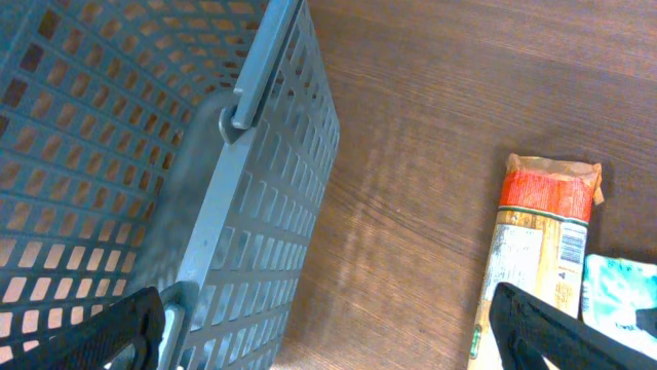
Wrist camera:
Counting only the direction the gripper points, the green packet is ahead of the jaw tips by 0.178 m.
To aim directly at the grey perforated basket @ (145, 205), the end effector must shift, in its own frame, down.
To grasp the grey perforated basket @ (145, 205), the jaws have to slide left.
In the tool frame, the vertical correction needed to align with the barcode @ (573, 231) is 0.114 m down.
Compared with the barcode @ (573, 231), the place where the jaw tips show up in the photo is lower.
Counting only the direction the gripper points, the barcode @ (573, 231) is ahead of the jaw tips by 0.206 m.
